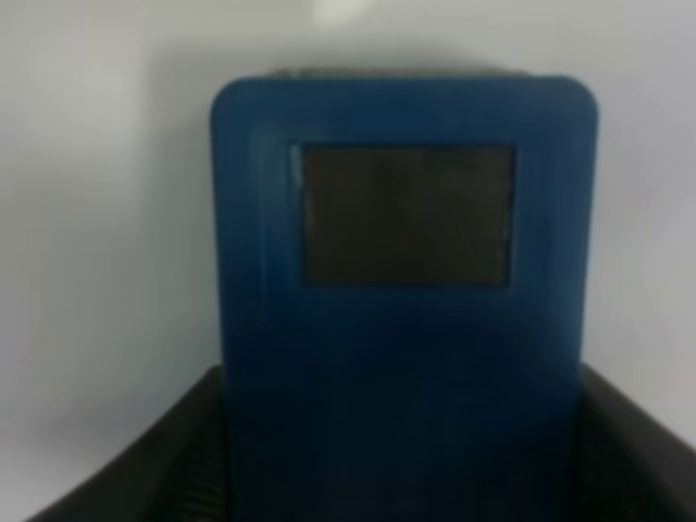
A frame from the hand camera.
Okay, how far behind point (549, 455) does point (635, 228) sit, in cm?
Approx. 2.5 centimeters.
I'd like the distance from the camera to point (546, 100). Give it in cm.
Approx. 9.0 centimeters.
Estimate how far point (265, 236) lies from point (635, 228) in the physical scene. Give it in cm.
Approx. 7.2 centimeters.
